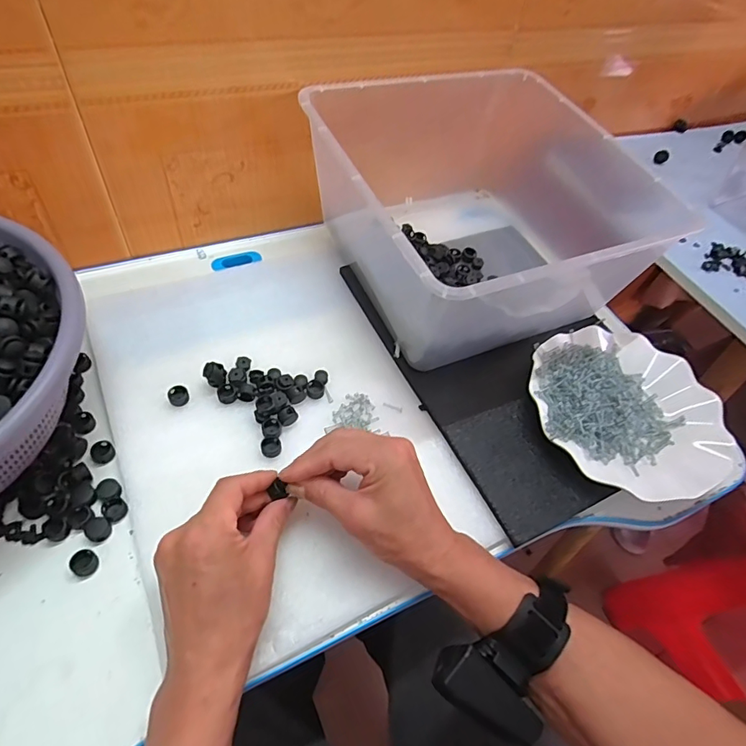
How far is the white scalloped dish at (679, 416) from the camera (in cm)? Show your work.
Endpoints: (552, 336), (710, 492)
Actual span ≈ 21.2 cm
Span in pixels = √((710 − 552)² + (492 − 336)²) = 222 px
Focal length ≈ 480 px
Distance = focal length × actual span / span in pixels = 480 × 21.2 / 222 = 45.8 cm
